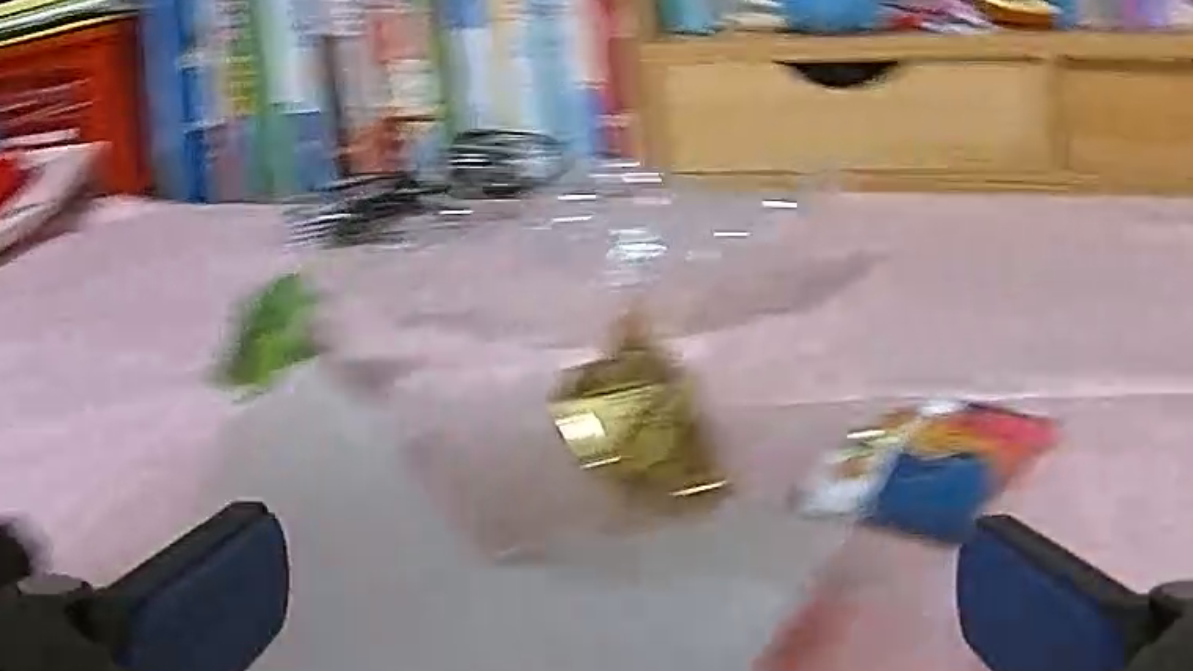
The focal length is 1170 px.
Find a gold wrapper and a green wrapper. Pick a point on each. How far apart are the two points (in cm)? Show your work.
Gold wrapper: at (642, 437), depth: about 37.1 cm
Green wrapper: at (269, 321), depth: about 38.8 cm
Offset in the image plane: about 13.2 cm
Depth offset = 38.8 - 37.1 = 1.7 cm
Distance = sqrt(offset in the image plane^2 + depth offset^2) = sqrt(13.2^2 + 1.7^2) = 13.3 cm
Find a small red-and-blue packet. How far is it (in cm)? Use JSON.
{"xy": [937, 461], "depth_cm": 33.3}
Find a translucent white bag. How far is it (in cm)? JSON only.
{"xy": [486, 638], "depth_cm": 30.2}
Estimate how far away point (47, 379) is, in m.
0.50
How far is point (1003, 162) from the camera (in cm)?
66.7
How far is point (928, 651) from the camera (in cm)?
27.7
